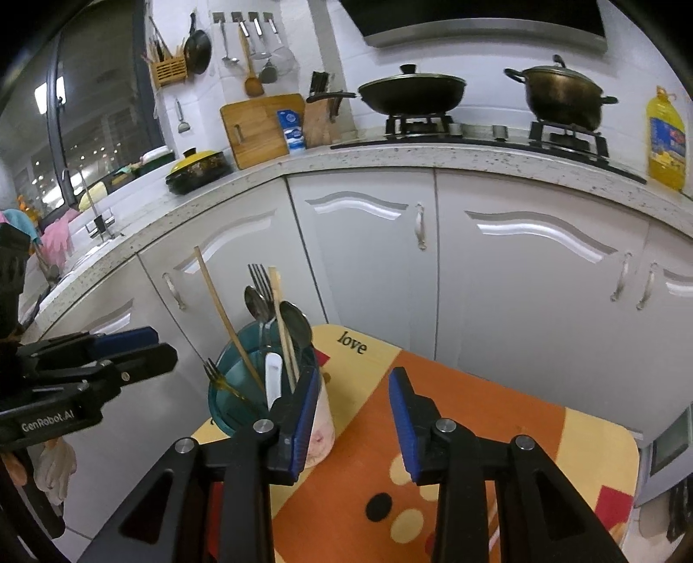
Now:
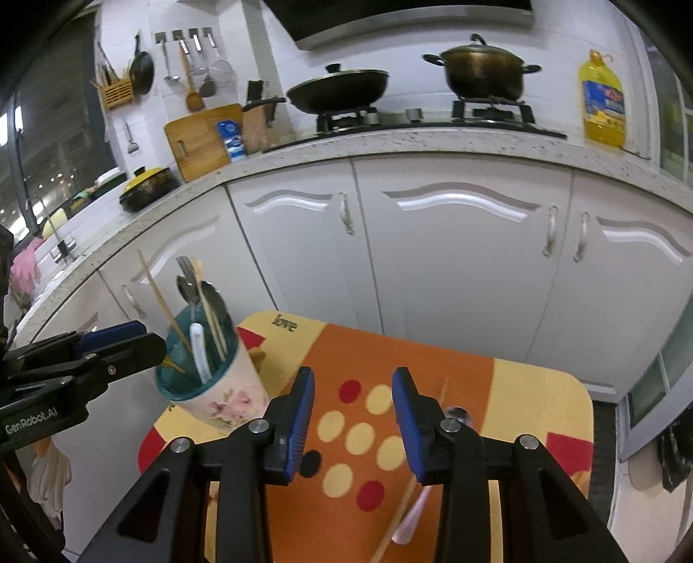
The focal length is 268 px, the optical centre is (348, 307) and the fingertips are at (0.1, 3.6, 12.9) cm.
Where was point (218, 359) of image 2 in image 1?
[288, 388]
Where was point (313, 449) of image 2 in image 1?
[383, 492]
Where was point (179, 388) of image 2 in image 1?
[238, 418]
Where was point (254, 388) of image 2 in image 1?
[327, 424]
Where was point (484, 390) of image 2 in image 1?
[556, 439]
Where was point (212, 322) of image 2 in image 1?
[286, 346]
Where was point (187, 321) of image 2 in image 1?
[252, 339]
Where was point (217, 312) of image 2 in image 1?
[296, 336]
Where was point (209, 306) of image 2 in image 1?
[285, 328]
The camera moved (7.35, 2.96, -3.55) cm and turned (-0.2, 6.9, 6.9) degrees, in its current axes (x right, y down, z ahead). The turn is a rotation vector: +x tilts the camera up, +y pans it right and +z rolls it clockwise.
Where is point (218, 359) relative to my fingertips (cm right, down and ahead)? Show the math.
In image 1: (288, 388)
Lens distortion: too large to triangulate
Estimated depth: about 30.3 cm
Right of the camera: about -16.3 cm
Down from the camera: about 6.5 cm
From the fingertips = (right, down, depth) - fingertips = (-16.3, 6.5, 30.3) - (0.1, 3.6, 12.9) = (-16.4, 2.9, 17.4) cm
Between the fingers? no
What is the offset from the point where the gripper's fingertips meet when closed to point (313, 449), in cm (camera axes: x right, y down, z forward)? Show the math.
In image 1: (383, 492)
Lens distortion: too large to triangulate
Estimated depth: about 27.5 cm
Right of the camera: about -4.1 cm
Down from the camera: about 16.4 cm
From the fingertips = (right, down, depth) - fingertips = (-4.1, 16.4, 27.5) - (0.1, 3.6, 12.9) = (-4.2, 12.8, 14.6) cm
Between the fingers? no
